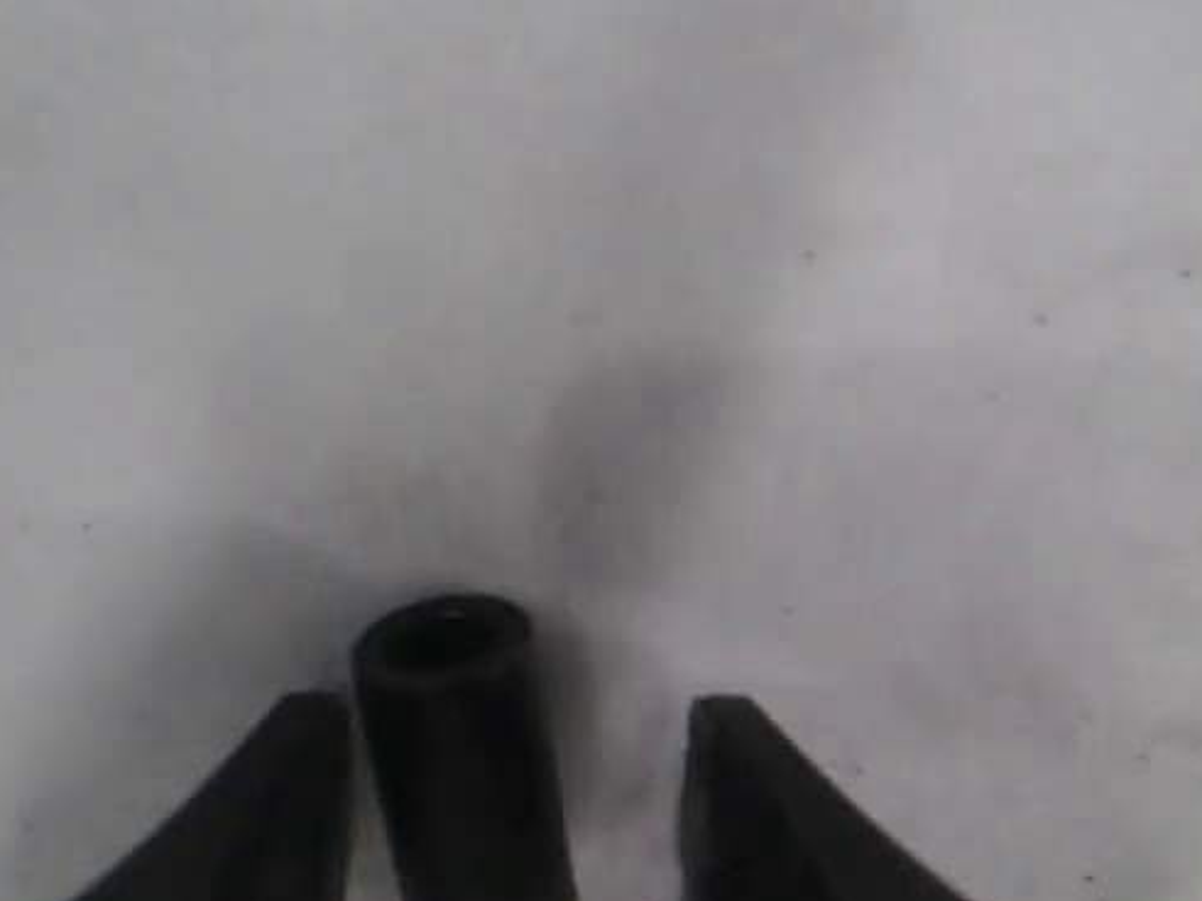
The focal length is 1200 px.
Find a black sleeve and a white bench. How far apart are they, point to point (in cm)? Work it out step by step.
Black sleeve: pixel (463, 789), depth ~ 11.1 cm
White bench: pixel (84, 258), depth ~ 11.2 cm
Gap in the image plane ~ 6.1 cm
Depth gap = 11.2 - 11.1 = 0.1 cm
Distance = sqrt(gap in the image plane**2 + depth gap**2) = sqrt(6.1**2 + 0.1**2) = 6.1 cm
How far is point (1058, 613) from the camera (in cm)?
13.6
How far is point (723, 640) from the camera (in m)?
0.133
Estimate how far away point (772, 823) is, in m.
0.091
